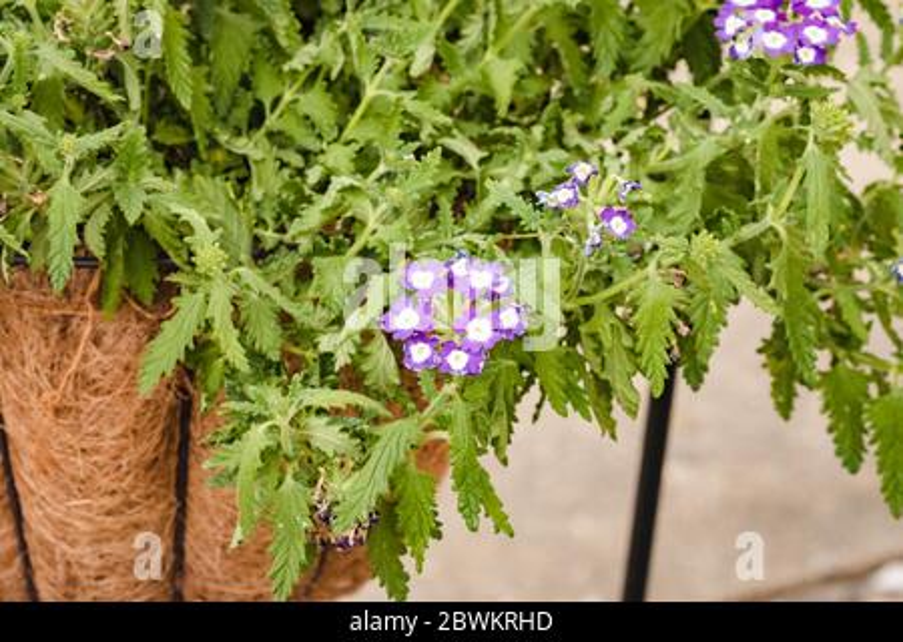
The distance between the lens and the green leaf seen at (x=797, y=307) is 975 mm.
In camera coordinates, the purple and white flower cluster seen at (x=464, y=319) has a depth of 889 mm.
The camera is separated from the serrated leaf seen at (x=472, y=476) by 909 mm.
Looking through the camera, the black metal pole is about 1173 mm away.
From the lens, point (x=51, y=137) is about 938 mm away.
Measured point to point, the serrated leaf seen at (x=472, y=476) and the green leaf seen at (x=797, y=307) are 165 mm apart.
